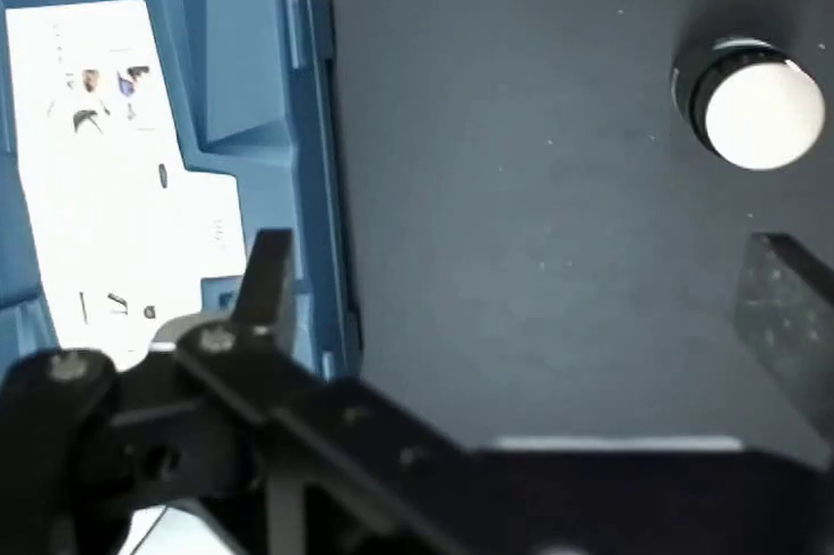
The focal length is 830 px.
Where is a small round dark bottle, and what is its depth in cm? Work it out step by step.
Location: (751, 105)
Edge pixels: (703, 146), (787, 54)
Size in pixels = sqrt((787 - 703)^2 + (146 - 54)^2) = 125 px
Real size: about 6.0 cm
Depth = focal length * real size / size in pixels = 830 * 6.0 / 125 = 39.8 cm
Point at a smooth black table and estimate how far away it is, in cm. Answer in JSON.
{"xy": [498, 38], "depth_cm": 55.0}
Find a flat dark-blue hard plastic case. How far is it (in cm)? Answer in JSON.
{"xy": [221, 95], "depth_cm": 50.4}
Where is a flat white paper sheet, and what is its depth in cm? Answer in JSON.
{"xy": [114, 175], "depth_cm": 53.8}
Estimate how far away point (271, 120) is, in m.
0.502
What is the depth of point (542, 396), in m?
0.611
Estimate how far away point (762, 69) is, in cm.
40.8
